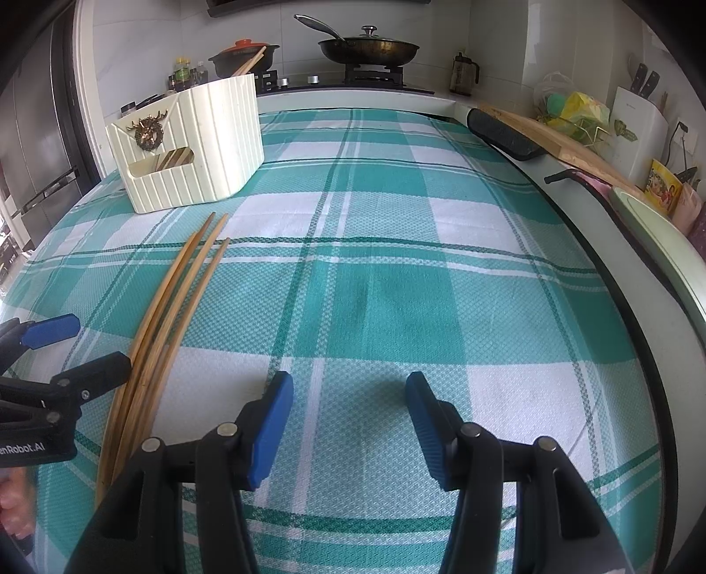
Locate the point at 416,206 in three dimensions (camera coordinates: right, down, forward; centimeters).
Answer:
(6.1, -8.8, 22.6)

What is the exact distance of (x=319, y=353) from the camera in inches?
5.31

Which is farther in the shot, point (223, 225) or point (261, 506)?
point (223, 225)

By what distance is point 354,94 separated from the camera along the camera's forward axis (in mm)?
493

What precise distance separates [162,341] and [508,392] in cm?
19.6

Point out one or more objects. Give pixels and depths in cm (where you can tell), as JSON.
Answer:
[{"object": "red lid", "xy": [243, 44]}, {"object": "holder", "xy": [190, 146], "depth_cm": 18.9}, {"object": "frying pan", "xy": [368, 48]}, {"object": "chopsticks", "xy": [176, 309], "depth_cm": 14.9}]

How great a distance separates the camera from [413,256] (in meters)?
0.18

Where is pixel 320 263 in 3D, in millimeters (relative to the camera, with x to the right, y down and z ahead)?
(-18, -27, 176)

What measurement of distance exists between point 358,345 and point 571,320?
15.4cm

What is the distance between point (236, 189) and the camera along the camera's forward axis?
0.25m

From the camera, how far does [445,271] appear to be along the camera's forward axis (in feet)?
0.56

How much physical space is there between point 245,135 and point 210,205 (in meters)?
0.09

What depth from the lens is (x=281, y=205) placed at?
0.23 m

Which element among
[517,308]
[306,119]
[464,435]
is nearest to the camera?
[464,435]

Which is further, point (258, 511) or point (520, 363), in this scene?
point (520, 363)

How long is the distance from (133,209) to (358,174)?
0.968 feet

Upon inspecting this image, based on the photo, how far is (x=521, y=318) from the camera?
148mm

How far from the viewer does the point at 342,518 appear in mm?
85
